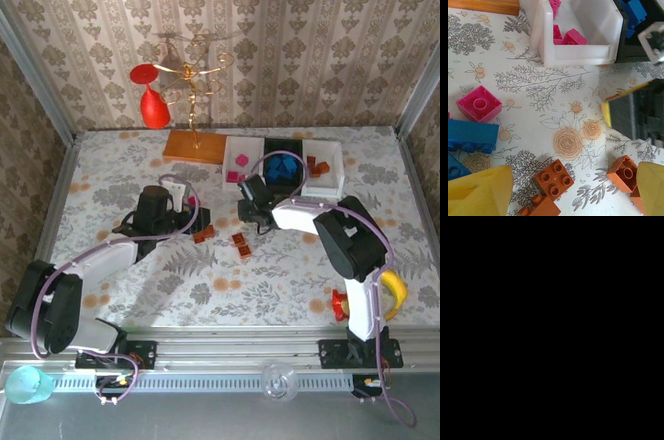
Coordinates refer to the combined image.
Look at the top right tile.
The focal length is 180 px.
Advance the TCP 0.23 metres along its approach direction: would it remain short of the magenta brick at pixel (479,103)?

no

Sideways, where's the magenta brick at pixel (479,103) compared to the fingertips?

left by 4.0 inches

